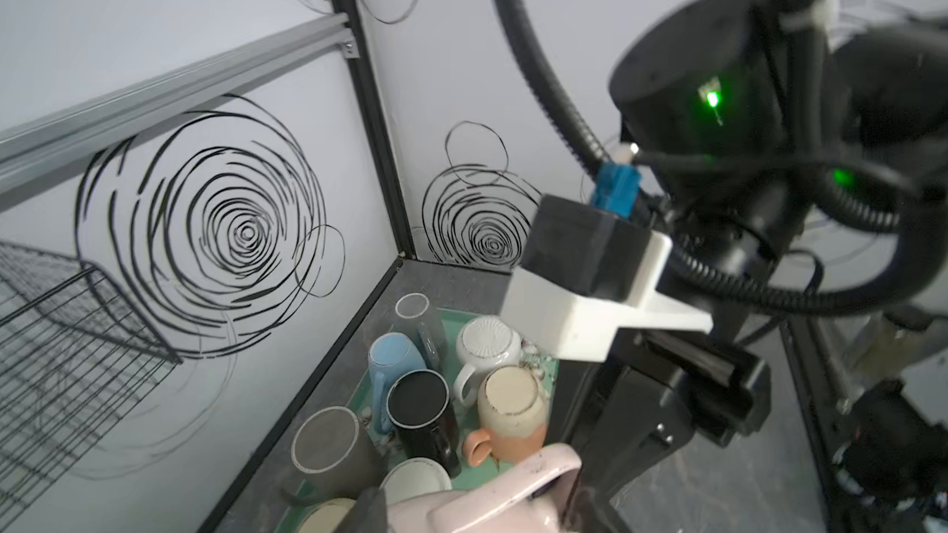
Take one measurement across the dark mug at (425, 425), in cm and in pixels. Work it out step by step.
True size ~ 7.1 cm
Edge pixels: (397, 433), (455, 418)
Apparent size = sqrt((455 - 397)**2 + (433 - 418)**2) = 60 px
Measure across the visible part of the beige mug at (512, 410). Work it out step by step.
True size ~ 11.7 cm
Edge pixels: (498, 460), (525, 368)
Apparent size = sqrt((525 - 498)**2 + (460 - 368)**2) = 96 px
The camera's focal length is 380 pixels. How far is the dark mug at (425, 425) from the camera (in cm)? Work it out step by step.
Depth = focal length * true size / apparent size = 380 * 7.1 / 60 = 45.0 cm
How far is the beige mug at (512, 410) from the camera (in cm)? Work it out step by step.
Depth = focal length * true size / apparent size = 380 * 11.7 / 96 = 46.3 cm
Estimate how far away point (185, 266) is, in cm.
45.5
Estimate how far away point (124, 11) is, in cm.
36.1
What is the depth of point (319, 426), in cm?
43.6
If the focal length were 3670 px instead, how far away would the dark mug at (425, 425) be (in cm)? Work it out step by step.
Depth = focal length * true size / apparent size = 3670 * 7.1 / 60 = 434.3 cm
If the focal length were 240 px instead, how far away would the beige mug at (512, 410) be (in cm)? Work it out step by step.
Depth = focal length * true size / apparent size = 240 * 11.7 / 96 = 29.2 cm
